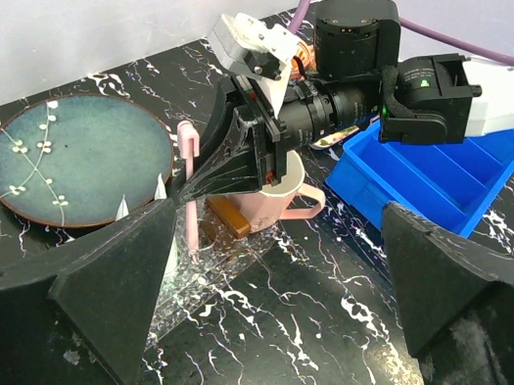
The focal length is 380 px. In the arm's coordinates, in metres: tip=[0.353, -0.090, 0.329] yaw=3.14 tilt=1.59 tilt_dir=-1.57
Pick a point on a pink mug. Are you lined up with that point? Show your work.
Pink mug: at (264, 207)
Going straight down, the gripper lands at: (198, 384)
Gap right in the image ~ 0.041 m
Gap up in the image ~ 0.160 m
Image right, in the arm's axes = (cos(yaw), sin(yaw)) = (cos(3.14), sin(3.14)) = (-1.000, 0.002)
Image up, in the arm's axes = (-sin(yaw), cos(yaw)) = (-0.002, -1.000)
Move = gap right * image right + gap up * image up = 0.041 * (-1.000, 0.002) + 0.160 * (-0.002, -1.000) = (-0.041, -0.160) m
Target = tip + move = (0.353, -0.090) + (-0.041, -0.160) = (0.312, -0.250) m
Distance to move = sqrt((-0.041)**2 + (-0.160)**2) = 0.165 m
Lined up (within 0.02 m)? 0.165 >= 0.02, so no
